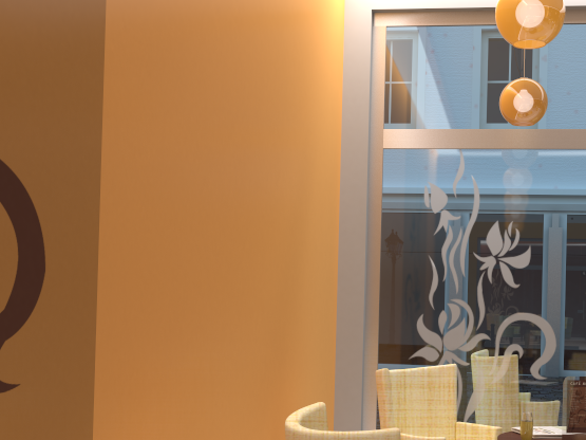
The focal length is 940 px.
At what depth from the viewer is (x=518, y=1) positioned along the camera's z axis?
12.8 ft

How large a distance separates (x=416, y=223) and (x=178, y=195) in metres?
3.47

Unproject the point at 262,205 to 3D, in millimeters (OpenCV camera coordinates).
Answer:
(-151, -70, 4759)

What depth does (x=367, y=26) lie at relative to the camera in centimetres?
692

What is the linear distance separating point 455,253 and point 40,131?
14.9 ft

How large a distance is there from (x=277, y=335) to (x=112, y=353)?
2132 mm

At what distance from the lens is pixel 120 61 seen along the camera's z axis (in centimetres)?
308

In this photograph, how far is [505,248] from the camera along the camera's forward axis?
6.63 meters

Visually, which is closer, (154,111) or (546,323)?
(154,111)

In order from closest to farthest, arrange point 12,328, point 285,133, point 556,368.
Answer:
point 12,328
point 285,133
point 556,368

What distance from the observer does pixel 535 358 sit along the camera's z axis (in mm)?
6515

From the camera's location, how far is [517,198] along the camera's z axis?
6.64 m

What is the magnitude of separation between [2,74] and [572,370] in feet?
16.6

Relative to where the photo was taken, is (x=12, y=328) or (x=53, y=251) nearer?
(x=12, y=328)

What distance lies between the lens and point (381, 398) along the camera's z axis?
504 cm

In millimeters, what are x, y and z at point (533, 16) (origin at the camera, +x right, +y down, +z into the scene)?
(1001, -845, 3887)

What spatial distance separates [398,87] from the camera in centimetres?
692

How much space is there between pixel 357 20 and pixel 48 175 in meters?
4.67

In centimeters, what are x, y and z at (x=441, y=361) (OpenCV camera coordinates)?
(108, 102, 667)

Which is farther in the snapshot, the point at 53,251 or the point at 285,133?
the point at 285,133

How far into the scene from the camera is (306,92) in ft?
18.8

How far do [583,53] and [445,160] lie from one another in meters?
1.24

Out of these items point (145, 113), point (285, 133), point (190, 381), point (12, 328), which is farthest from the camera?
point (285, 133)
